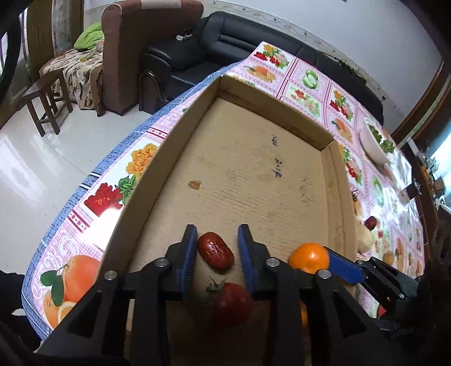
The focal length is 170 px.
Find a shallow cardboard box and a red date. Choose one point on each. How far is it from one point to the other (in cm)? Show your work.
Shallow cardboard box: at (253, 174), depth ≈ 18.0 cm
Red date: at (215, 251), depth ≈ 11.5 cm
Offset across the image ≈ 6.9 cm
Depth offset = 18.0 - 11.5 = 6.5 cm
Total distance = √(offset across the image² + depth offset²) = √(6.9² + 6.5²) = 9.5 cm
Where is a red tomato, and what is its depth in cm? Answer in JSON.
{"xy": [231, 305], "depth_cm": 8.7}
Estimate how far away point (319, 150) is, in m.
0.254
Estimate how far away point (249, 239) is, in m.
0.108
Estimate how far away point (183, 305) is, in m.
0.104
